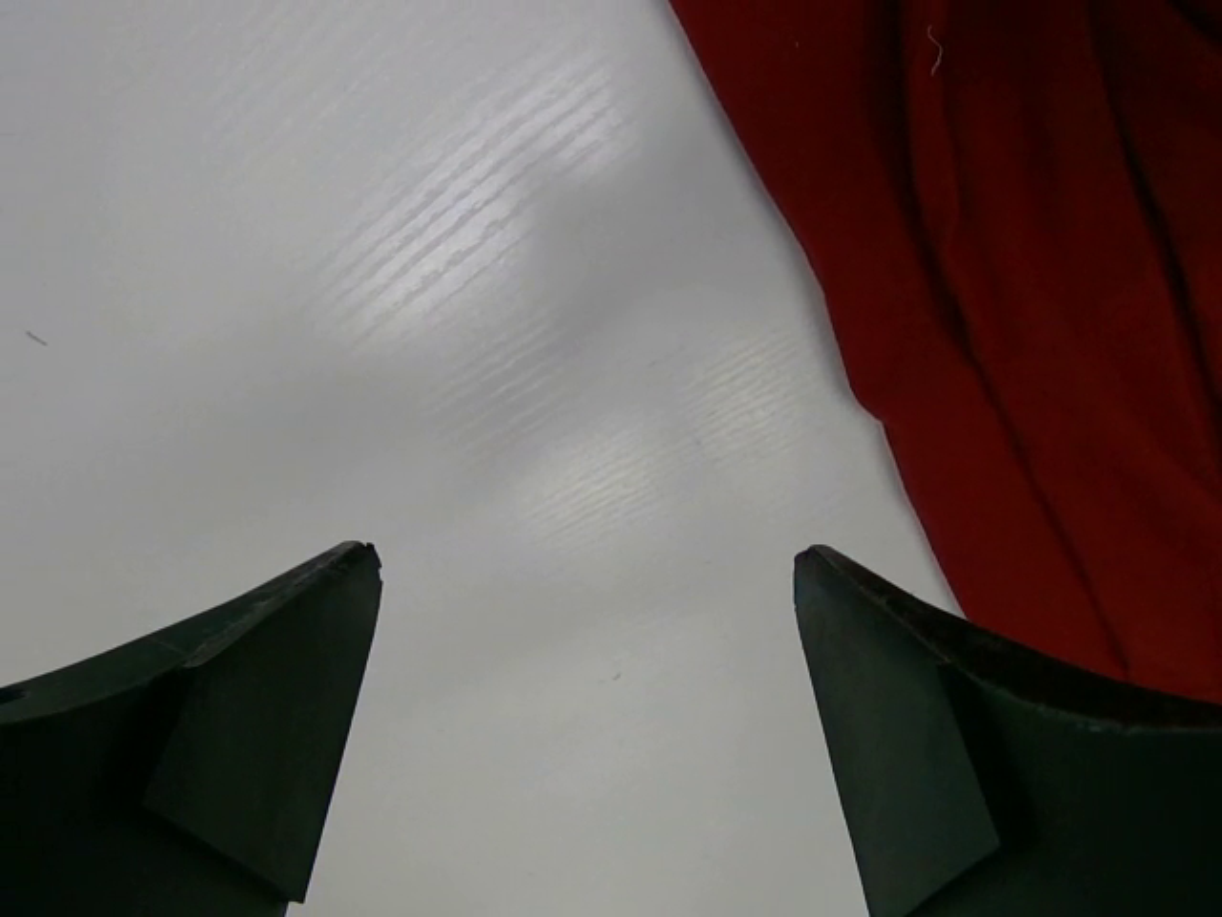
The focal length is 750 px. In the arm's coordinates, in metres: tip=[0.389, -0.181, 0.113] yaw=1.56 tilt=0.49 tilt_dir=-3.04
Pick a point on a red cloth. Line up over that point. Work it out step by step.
Red cloth: pixel (990, 172)
Where the gripper would land: (616, 402)
Error right in the image ≈ 0.099 m
Error up in the image ≈ 0.067 m
Image right, in the arm's axes = (cos(yaw), sin(yaw)) = (cos(1.56), sin(1.56)) = (0.011, 1.000)
Image up, in the arm's axes = (-sin(yaw), cos(yaw)) = (-1.000, 0.011)
Move = error right × image right + error up × image up = 0.099 × (0.011, 1.000) + 0.067 × (-1.000, 0.011) = (-0.066, 0.100) m
Target = tip + move = (0.389, -0.181) + (-0.066, 0.100) = (0.323, -0.081) m
Distance to move = √((-0.066)² + 0.100²) = 0.120 m
Lined up before the move (within 0.02 m)? 0.120 ≥ 0.02, so no
